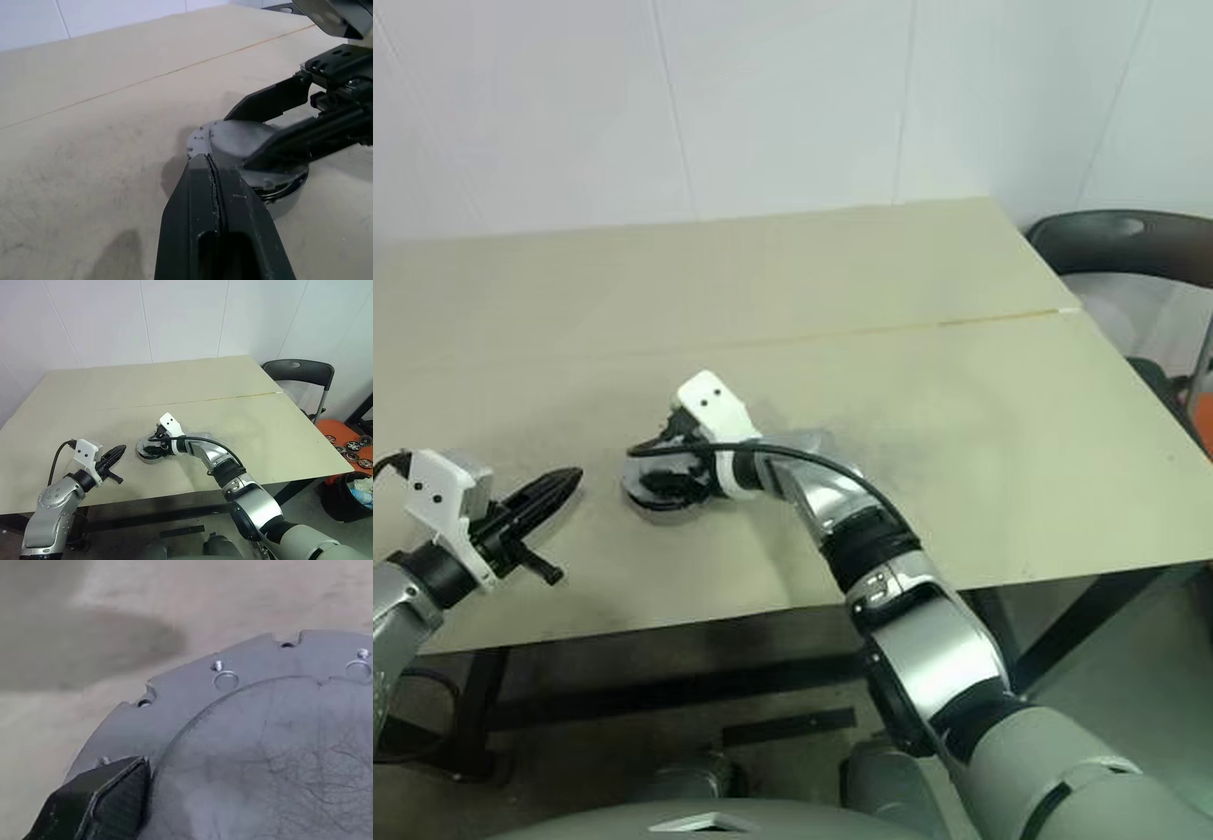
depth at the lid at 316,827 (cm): 8.9
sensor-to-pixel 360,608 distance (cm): 18.3
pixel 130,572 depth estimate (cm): 22.8
